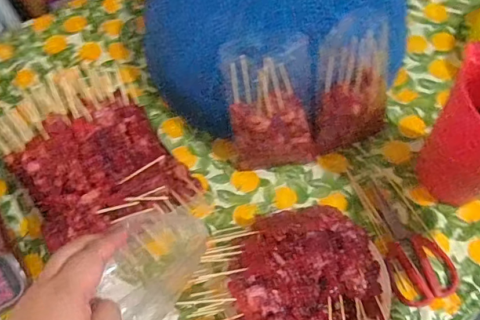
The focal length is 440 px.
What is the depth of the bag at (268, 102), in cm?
72.1
